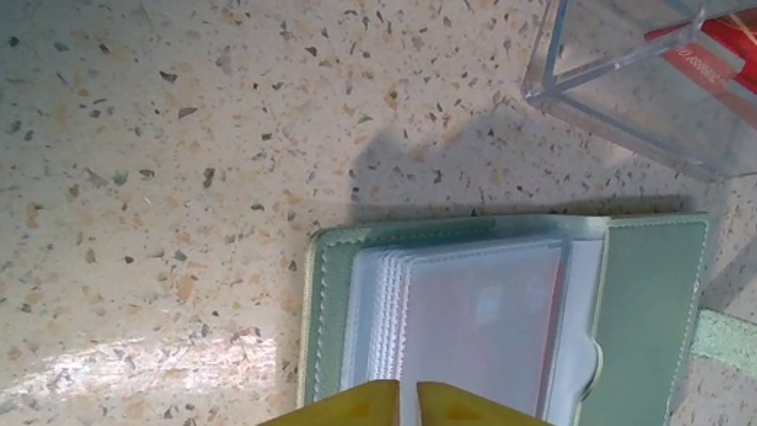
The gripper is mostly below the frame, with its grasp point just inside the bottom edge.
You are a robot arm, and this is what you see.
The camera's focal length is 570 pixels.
The forward distance from the fingertips along the gripper's pointing direction to the holder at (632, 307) is 9 centimetres.
The z-distance from the camera to the snap is 21 centimetres.
The left/right displacement of the holder relative to the tool tip is 8 centimetres to the right.
The TCP must translate sideways to align with the snap, by 13 centimetres to the right.
